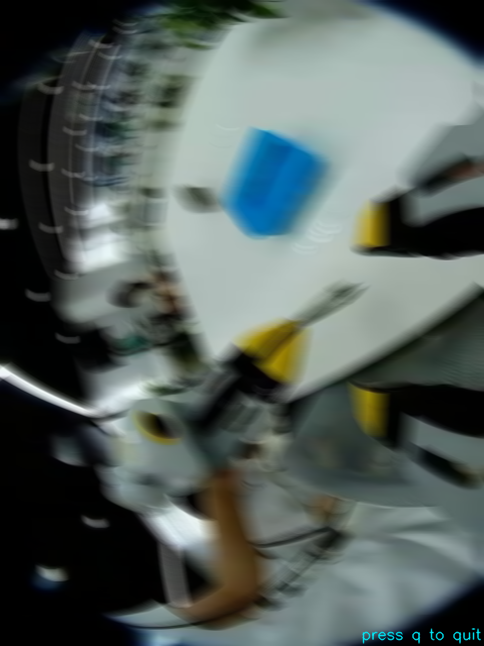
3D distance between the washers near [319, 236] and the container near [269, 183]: 5.8 inches
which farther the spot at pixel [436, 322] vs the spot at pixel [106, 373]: The spot at pixel [106, 373]
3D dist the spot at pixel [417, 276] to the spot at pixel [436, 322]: 2.6 inches
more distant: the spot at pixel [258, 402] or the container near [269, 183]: The container near [269, 183]
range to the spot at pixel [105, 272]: 137.0 inches
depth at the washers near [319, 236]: 11.3 inches
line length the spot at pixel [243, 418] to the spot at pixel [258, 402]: 0.7 inches
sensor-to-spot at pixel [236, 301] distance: 20.7 inches
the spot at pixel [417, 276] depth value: 7.5 inches
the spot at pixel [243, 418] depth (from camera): 5.9 inches
